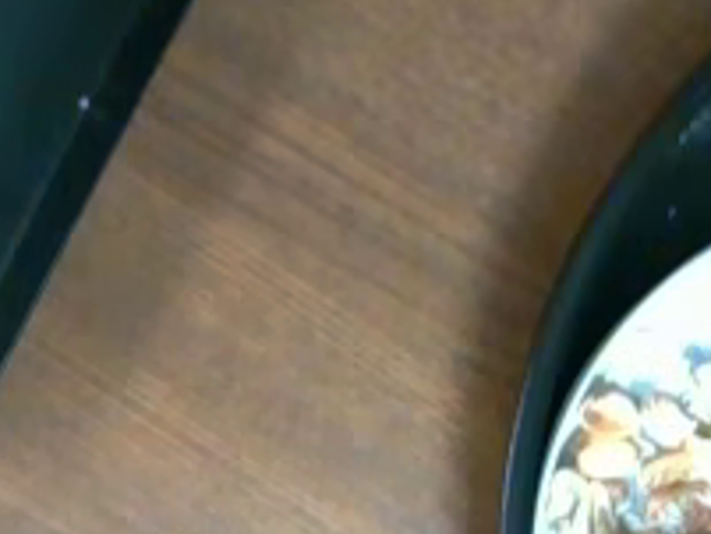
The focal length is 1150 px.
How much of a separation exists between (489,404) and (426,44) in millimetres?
103

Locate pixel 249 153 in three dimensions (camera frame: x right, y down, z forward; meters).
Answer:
(-0.030, -0.031, 0.318)

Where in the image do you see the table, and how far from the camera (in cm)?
(231, 482), 32.3 cm

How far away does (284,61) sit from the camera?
318 millimetres

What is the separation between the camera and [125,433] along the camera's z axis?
314 millimetres

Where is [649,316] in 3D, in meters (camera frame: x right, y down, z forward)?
(0.077, 0.014, 0.334)

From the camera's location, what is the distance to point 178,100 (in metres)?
0.31

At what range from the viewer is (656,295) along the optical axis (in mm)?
326

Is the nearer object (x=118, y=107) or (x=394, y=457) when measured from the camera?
(x=118, y=107)

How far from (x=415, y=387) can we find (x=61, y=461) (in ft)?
0.34

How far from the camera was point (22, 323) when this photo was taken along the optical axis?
296 millimetres

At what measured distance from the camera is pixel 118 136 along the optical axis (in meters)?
0.30

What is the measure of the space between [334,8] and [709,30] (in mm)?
108

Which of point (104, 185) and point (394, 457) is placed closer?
point (104, 185)

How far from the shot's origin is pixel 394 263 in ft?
1.08

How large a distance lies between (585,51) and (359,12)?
0.214 feet

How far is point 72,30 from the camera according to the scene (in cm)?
30.2
